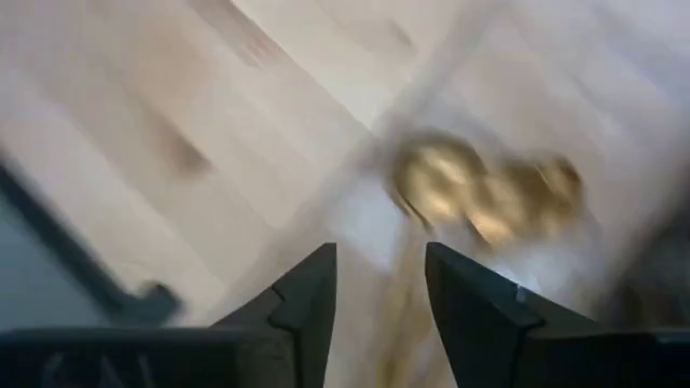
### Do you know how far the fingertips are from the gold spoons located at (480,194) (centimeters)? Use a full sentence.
The straight-line distance between the gripper tips and the gold spoons located at (480,194) is 15.0 cm.

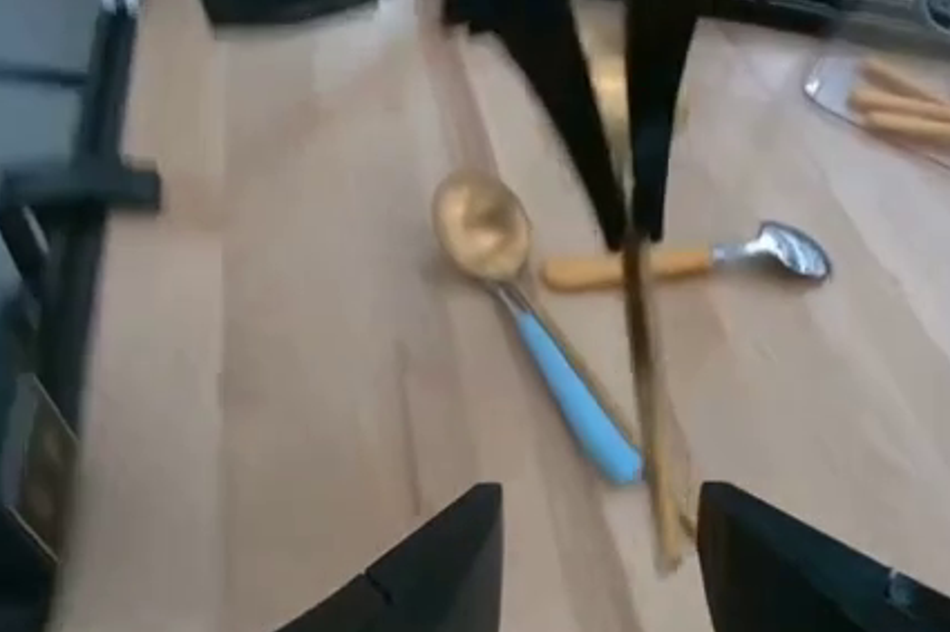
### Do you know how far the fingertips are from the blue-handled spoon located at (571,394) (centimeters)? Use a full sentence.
The straight-line distance between the gripper tips and the blue-handled spoon located at (571,394) is 19.5 cm.

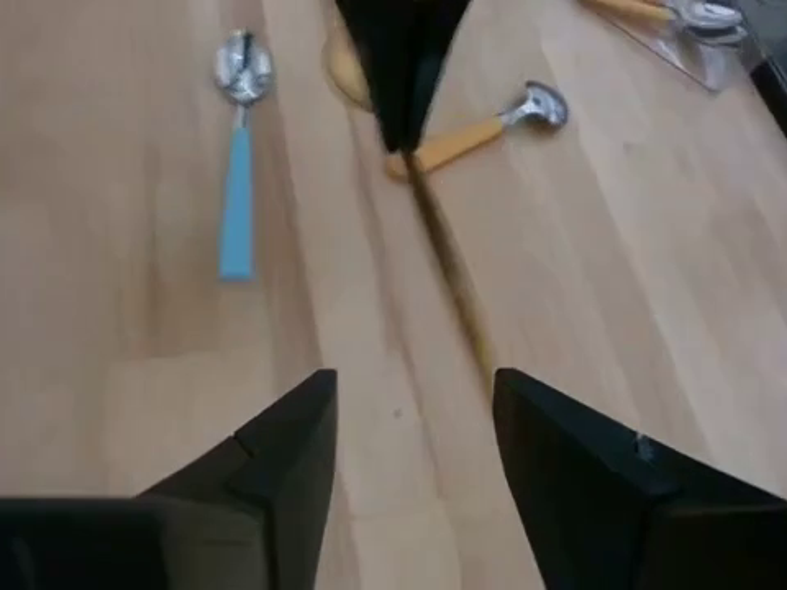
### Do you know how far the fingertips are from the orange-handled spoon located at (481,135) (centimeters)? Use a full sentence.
The straight-line distance between the gripper tips and the orange-handled spoon located at (481,135) is 27.9 cm.

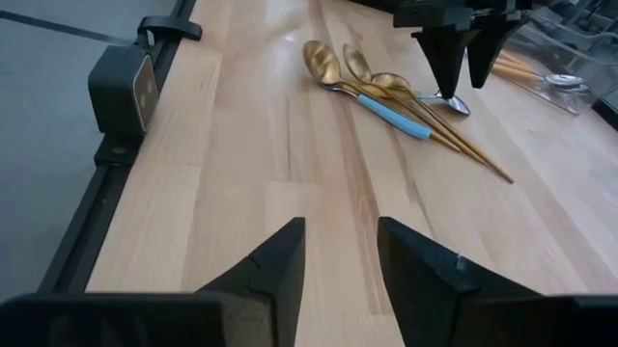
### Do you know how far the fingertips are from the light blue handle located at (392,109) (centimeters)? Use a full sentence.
The straight-line distance between the gripper tips and the light blue handle located at (392,109) is 26.9 cm.

